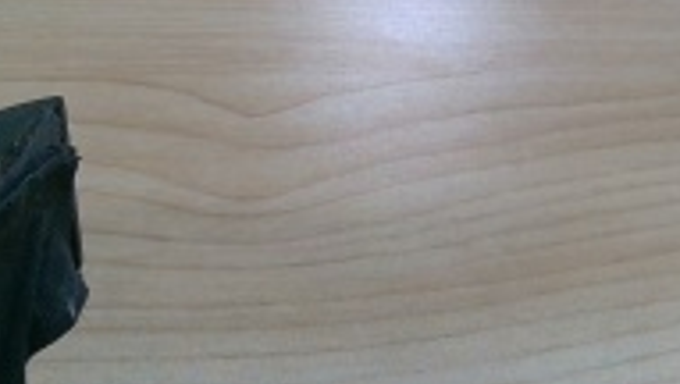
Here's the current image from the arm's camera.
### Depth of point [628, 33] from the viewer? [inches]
8.4 in from the camera.

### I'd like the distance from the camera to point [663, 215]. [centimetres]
Approximately 17.0 cm.

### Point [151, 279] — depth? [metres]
0.145 m or so.

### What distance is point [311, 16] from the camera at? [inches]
About 8.0 in from the camera.

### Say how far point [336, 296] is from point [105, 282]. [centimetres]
Around 4.3 cm, point to point.

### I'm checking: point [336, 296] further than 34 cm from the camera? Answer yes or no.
no

